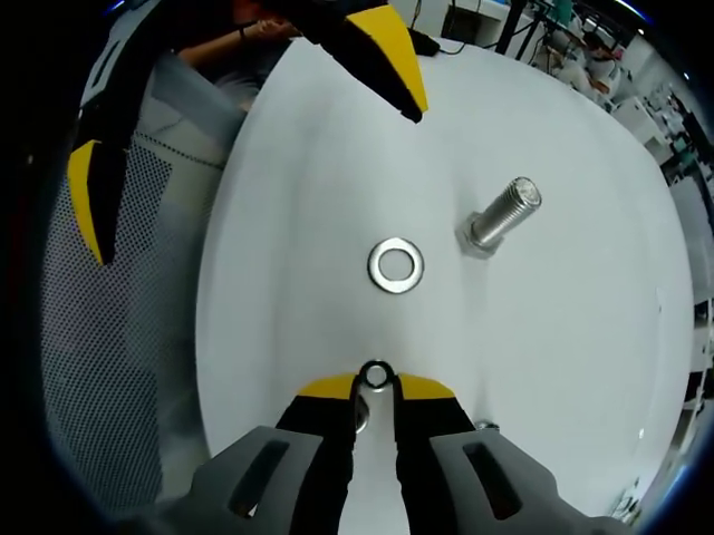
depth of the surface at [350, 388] 8.9 cm
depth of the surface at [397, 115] 18.0 cm
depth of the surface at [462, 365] 13.3 cm
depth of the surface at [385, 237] 15.2 cm
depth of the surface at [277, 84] 20.1 cm
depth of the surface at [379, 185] 16.2 cm
